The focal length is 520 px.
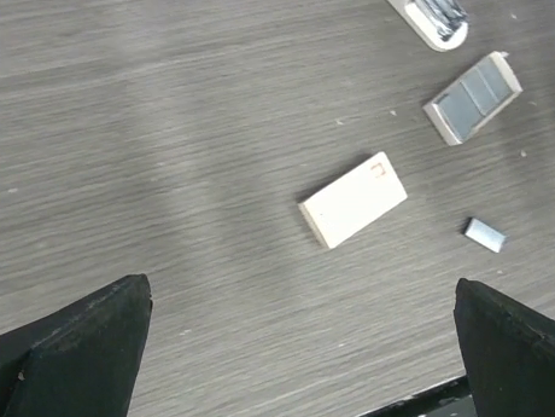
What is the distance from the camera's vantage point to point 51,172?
269mm

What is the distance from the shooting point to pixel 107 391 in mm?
119

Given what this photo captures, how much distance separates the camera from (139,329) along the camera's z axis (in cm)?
14.2

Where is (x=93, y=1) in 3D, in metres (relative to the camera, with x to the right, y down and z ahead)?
(-0.092, -0.104, 0.271)

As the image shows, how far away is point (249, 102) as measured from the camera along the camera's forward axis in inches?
11.40

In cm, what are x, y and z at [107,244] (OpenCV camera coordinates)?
(-8.8, 1.9, 27.6)

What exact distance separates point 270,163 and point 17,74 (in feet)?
0.438

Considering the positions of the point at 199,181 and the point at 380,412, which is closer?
the point at 199,181

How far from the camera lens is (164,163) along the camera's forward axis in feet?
0.921

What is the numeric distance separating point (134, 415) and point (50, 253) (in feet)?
0.318

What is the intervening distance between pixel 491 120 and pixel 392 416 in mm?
196

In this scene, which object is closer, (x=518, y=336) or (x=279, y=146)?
(x=518, y=336)

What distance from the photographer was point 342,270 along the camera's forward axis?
0.305 m

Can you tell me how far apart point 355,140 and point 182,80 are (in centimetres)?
10.2

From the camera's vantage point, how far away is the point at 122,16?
0.898 feet

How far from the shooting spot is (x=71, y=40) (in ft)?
0.882

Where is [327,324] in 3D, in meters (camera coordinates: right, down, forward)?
(0.030, 0.068, 0.304)

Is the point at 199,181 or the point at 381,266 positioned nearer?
the point at 199,181

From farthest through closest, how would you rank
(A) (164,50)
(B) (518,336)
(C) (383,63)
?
1. (C) (383,63)
2. (A) (164,50)
3. (B) (518,336)

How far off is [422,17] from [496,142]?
9.1cm

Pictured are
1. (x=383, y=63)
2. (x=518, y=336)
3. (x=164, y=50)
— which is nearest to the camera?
(x=518, y=336)

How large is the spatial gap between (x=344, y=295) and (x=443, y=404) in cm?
10.1

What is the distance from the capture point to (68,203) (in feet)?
0.889
